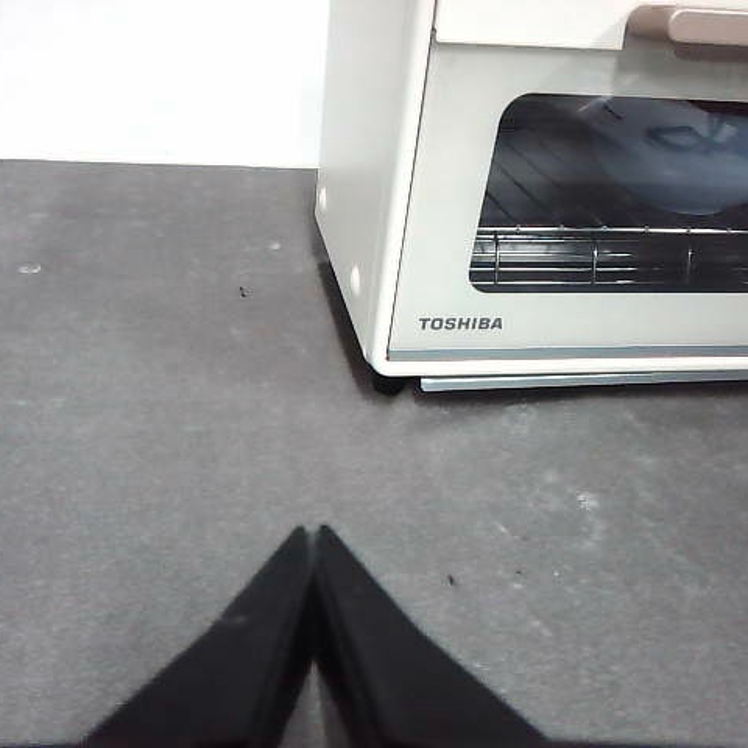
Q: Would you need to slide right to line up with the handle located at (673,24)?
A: Yes.
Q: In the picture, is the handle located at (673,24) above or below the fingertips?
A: Above.
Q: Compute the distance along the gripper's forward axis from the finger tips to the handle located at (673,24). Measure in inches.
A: 6.6
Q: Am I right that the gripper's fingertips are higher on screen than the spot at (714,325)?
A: No.
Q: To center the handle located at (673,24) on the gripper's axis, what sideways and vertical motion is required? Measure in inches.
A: 4.9 right / 3.9 up
